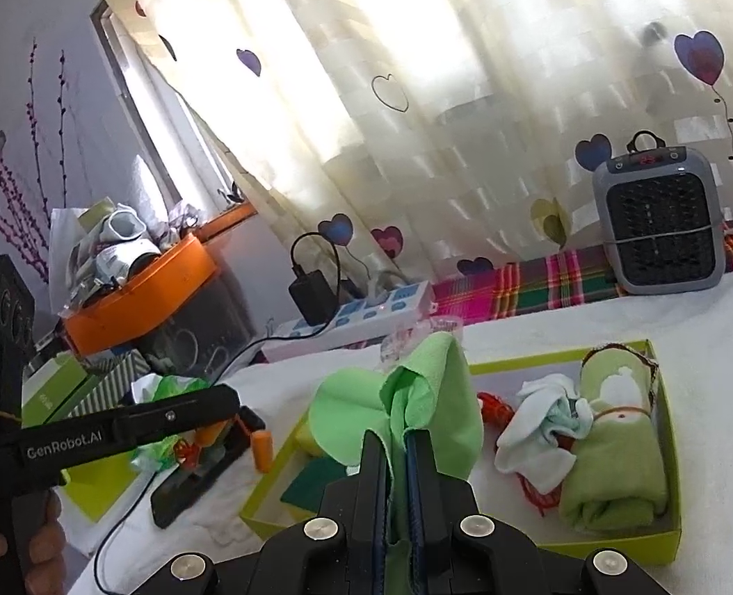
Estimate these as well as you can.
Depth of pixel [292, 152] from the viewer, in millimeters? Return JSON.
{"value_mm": 533}
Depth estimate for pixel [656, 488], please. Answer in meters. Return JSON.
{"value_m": 0.148}
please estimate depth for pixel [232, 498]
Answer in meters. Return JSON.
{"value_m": 0.344}
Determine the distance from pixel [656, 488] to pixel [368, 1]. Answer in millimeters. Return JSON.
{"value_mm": 540}
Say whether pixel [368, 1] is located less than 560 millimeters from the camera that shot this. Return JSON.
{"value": true}
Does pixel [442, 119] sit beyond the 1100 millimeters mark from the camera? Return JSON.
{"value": false}
